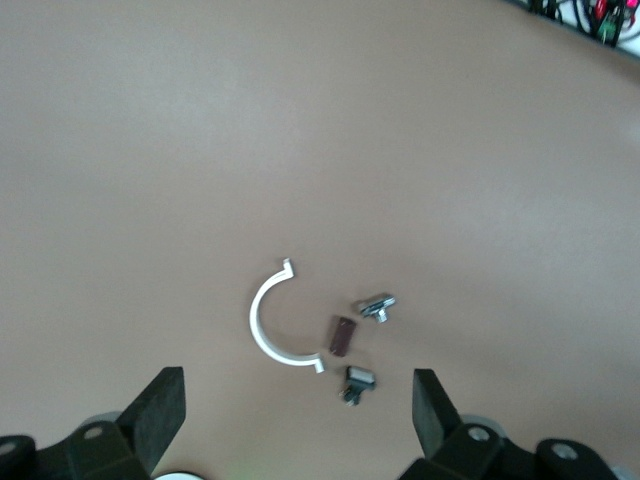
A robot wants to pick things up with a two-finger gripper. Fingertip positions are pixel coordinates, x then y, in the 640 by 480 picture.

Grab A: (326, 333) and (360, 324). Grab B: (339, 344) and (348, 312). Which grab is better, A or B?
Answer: A

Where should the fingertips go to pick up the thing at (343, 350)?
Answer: [[328, 330], [354, 338]]

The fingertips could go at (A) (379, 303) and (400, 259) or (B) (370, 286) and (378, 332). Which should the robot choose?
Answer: B

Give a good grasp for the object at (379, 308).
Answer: [[372, 293], [383, 324]]

